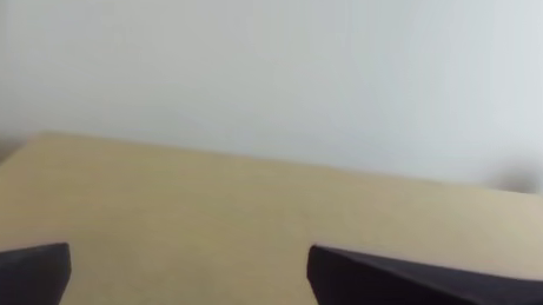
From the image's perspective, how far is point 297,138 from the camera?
2.241ft

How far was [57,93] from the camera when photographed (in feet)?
2.03

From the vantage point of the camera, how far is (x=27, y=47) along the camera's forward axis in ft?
1.92

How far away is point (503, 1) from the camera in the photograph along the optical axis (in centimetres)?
63.1

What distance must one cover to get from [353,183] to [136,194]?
28.2 centimetres

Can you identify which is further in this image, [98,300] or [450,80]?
[450,80]

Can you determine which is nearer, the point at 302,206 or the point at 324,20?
the point at 302,206

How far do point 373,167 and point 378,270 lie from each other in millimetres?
657

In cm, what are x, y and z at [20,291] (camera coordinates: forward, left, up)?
(6.9, 5.1, -3.0)

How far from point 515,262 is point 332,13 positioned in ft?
1.45

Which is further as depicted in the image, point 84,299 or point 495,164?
point 495,164

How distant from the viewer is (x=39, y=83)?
609 millimetres

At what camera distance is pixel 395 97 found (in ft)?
2.21

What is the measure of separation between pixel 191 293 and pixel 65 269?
0.662 ft

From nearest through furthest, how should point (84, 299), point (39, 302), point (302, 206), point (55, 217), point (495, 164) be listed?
point (39, 302) → point (84, 299) → point (55, 217) → point (302, 206) → point (495, 164)

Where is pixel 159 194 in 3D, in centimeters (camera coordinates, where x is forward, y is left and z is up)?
(41.0, 11.6, -4.4)

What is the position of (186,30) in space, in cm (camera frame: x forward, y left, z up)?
(60.2, 12.7, 19.1)

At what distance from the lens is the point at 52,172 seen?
40.7 centimetres

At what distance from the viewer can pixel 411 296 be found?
6.9 cm

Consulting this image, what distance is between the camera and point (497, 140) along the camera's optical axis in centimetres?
72.6

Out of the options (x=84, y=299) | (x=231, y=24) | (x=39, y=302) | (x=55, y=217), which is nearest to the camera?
(x=39, y=302)

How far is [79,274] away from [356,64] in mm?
527

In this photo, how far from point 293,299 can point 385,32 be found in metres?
0.48
